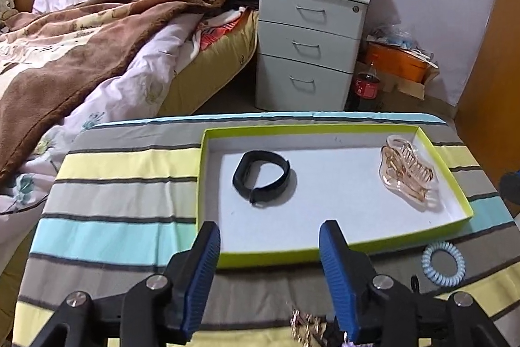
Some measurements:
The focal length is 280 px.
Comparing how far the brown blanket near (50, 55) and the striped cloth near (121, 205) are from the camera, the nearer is the striped cloth.
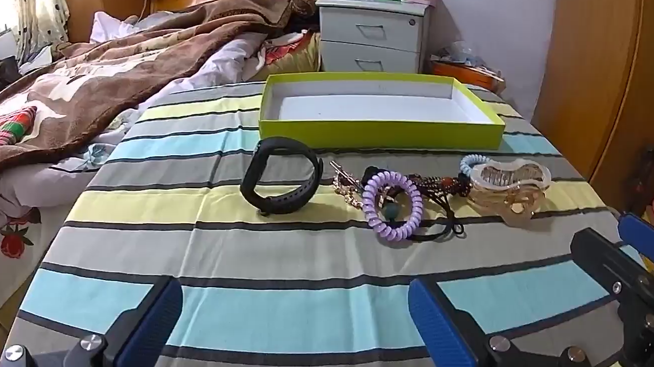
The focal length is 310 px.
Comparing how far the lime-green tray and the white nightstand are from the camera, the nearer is the lime-green tray.
